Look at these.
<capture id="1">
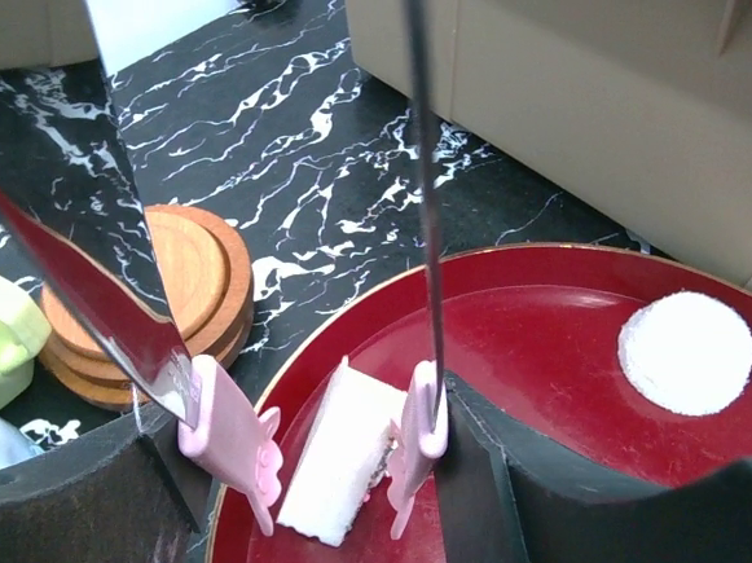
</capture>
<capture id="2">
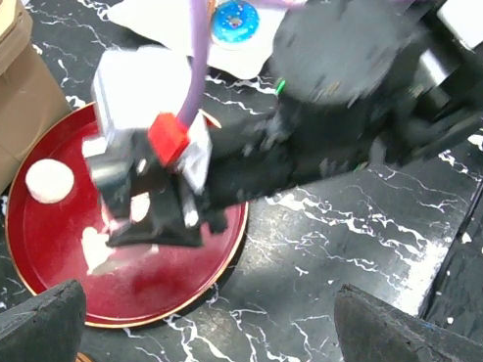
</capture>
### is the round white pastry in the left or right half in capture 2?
left

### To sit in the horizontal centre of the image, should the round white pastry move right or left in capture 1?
left

